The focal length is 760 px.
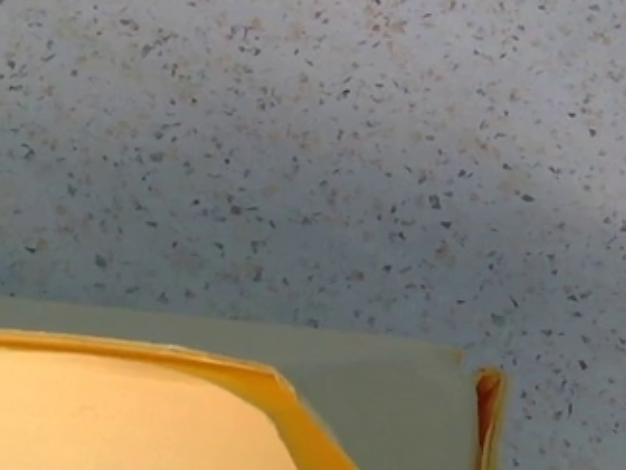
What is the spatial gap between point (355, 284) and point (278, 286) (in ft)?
0.072

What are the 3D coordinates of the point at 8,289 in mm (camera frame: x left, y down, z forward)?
(85, 16, 225)

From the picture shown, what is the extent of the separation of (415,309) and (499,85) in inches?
3.06

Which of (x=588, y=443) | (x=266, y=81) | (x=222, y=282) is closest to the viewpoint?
(x=588, y=443)

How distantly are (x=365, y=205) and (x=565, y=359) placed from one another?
0.244 feet

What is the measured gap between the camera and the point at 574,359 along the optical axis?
0.682 ft

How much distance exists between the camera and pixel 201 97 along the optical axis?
0.792 feet

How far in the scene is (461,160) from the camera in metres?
0.230

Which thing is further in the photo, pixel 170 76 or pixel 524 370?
pixel 170 76

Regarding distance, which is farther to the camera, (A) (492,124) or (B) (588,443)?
(A) (492,124)

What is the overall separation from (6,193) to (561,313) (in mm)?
165

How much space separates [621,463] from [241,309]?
11.6cm

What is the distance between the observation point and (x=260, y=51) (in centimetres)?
24.6

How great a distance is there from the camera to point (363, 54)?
243 mm

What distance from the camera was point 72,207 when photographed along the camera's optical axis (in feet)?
0.761

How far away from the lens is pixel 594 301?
213 millimetres

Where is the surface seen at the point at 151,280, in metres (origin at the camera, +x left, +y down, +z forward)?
(0.045, 0.013, 0.223)

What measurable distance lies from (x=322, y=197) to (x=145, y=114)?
6.0cm

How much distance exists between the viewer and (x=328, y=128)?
0.774 ft

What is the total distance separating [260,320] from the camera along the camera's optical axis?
217 mm

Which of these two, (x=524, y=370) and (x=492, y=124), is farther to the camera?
(x=492, y=124)

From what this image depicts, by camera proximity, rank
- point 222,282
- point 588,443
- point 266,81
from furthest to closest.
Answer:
point 266,81, point 222,282, point 588,443

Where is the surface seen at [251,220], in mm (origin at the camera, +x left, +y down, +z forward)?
(17, -4, 228)
